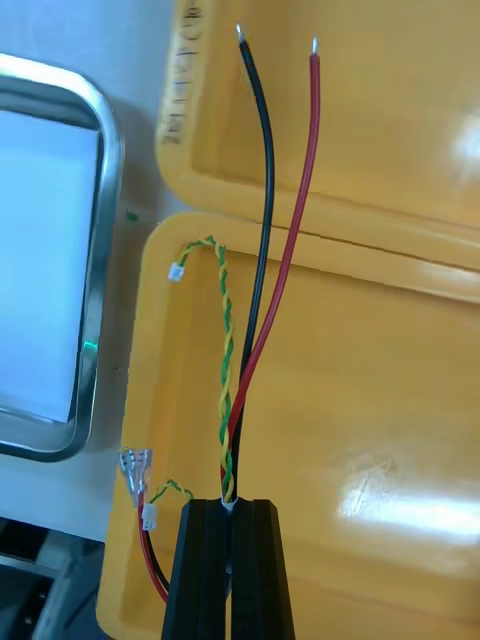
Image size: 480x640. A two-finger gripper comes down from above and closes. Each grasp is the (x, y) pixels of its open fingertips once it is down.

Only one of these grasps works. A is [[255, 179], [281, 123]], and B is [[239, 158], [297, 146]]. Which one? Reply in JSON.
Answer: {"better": "B", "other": "finger_hits_object"}

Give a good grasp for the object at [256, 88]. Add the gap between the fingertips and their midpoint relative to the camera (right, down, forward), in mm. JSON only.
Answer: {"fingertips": [[240, 147], [296, 138]], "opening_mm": 27, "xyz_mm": [17, -83, 186]}

